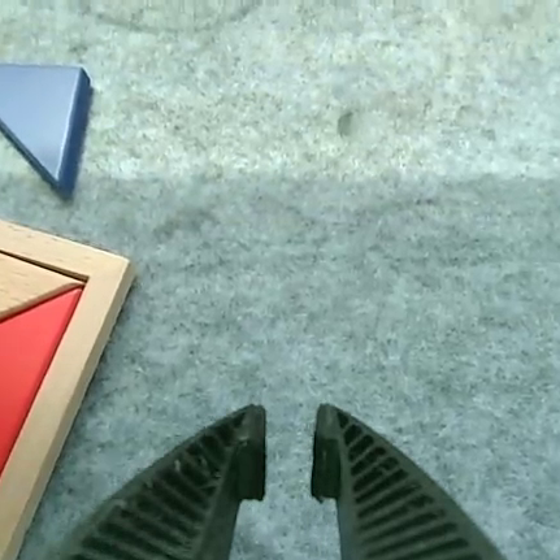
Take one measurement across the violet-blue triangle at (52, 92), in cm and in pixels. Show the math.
Real size ≈ 3.5 cm
Opposite edges: (5, 134), (82, 66)
Size in the image = sqrt((82 - 5)^2 + (134 - 66)^2) = 103 px
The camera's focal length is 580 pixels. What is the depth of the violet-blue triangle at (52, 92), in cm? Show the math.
Depth = focal length * real size / size in the image = 580 * 3.5 / 103 = 19.7 cm
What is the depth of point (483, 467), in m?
0.17
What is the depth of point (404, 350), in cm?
18.0
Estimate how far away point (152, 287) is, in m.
0.19
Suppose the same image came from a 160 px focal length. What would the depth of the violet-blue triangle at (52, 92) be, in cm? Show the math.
Depth = focal length * real size / size in the image = 160 * 3.5 / 103 = 5.4 cm
